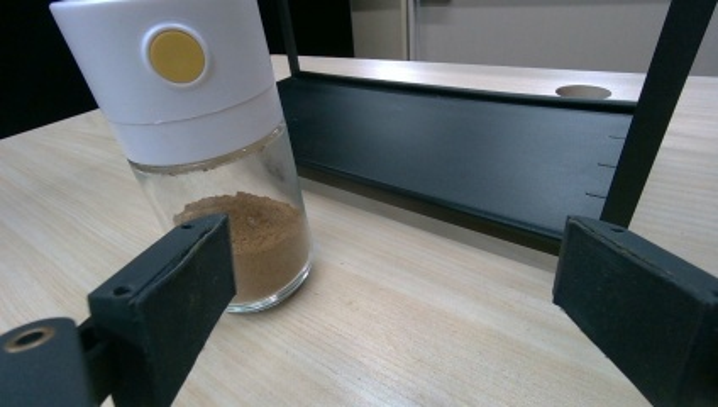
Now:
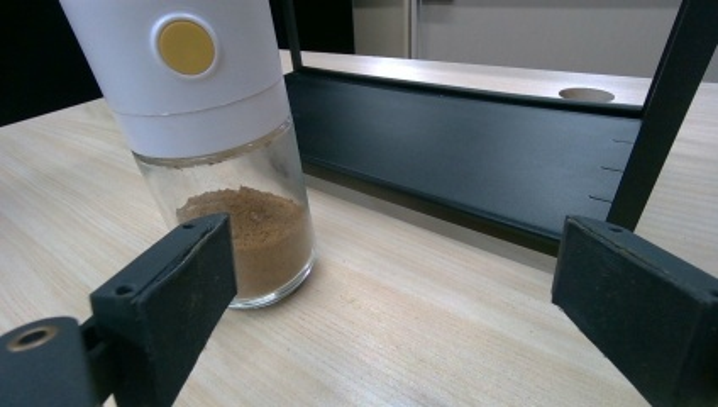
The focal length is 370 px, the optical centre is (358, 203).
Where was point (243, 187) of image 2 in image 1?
[239, 192]
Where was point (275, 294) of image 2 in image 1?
[273, 297]
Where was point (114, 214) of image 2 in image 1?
[115, 222]
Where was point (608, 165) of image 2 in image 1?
[605, 161]
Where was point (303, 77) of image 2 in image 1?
[301, 81]
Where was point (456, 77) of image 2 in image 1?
[452, 77]
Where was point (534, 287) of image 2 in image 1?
[531, 285]
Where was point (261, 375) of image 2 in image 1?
[260, 378]
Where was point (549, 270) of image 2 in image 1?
[547, 268]
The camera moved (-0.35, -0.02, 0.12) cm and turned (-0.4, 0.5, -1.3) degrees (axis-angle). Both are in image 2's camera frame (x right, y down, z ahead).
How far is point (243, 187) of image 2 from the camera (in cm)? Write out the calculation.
In image 1: (239, 192)
Lens distortion: small
Without the rotation = (239, 192) rotated by (0.4, -0.5, 1.3) degrees = (236, 187)
Parallax in x = 236 - 243 = -7 px, too small to triangulate
Estimated depth: about 13.9 cm
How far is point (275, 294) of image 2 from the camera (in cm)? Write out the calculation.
In image 1: (273, 297)
Lens distortion: small
Without the rotation = (273, 297) rotated by (0.4, -0.5, 1.3) degrees = (268, 292)
Parallax in x = 268 - 275 = -7 px, too small to triangulate
Estimated depth: about 17.0 cm
